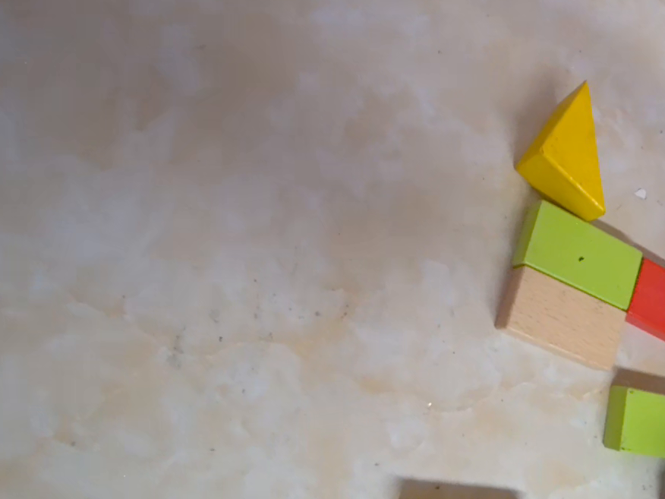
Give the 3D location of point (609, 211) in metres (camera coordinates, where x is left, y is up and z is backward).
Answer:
(-0.140, 0.021, -0.240)

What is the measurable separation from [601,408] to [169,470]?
19.0 centimetres

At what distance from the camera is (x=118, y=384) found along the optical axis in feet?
0.708

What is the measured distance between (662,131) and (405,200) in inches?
5.88

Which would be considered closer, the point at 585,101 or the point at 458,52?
the point at 585,101

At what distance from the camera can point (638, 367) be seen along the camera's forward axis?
9.04 inches

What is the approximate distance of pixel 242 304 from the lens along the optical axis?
0.222 metres

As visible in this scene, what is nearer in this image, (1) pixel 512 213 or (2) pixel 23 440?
(2) pixel 23 440

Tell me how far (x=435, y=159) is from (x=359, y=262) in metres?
0.056

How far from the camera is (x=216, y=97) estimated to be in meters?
0.233

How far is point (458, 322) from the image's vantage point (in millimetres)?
227

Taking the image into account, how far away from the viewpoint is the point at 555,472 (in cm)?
22.0

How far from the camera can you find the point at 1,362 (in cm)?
21.5

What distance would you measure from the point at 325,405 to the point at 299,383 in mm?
13

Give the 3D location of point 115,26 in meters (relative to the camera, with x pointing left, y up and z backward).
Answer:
(0.073, 0.075, -0.234)

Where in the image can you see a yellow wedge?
[564,156]

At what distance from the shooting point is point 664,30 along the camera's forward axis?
257mm
